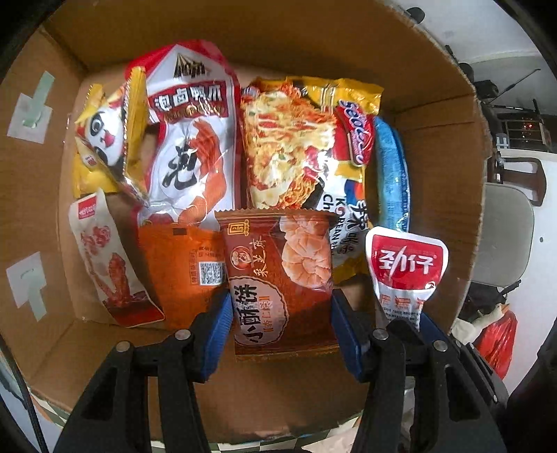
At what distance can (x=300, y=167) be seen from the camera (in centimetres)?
12.7

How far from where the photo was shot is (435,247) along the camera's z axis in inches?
4.69

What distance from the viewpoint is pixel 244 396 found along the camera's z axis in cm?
11.0

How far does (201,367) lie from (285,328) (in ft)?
0.181

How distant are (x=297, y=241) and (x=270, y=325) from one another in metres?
0.047

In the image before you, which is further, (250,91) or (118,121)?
(250,91)

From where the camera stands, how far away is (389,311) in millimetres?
125

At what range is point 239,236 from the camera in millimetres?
108

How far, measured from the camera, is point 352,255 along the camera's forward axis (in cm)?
16.6

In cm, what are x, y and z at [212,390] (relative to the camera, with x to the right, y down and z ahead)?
(-4.5, 10.2, 11.0)

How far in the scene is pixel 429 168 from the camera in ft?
0.502

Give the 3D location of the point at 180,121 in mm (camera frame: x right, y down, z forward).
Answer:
(-68, -78, 119)

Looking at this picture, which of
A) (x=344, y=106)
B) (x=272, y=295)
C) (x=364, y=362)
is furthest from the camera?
(x=344, y=106)

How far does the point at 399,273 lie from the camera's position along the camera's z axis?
12.5 cm

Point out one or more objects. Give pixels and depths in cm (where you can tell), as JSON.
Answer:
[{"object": "open cardboard box", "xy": [244, 35]}, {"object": "yellow noodle pack", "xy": [295, 139], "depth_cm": 12.5}, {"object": "blue pack", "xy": [391, 174], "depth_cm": 16.2}, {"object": "white-red packet", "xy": [195, 139], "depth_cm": 12.9}, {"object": "brown packet", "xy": [278, 275], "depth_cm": 10.7}, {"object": "yellow panda bag", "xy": [100, 139]}]

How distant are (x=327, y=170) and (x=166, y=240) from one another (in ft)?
0.362

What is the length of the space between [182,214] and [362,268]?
0.503ft
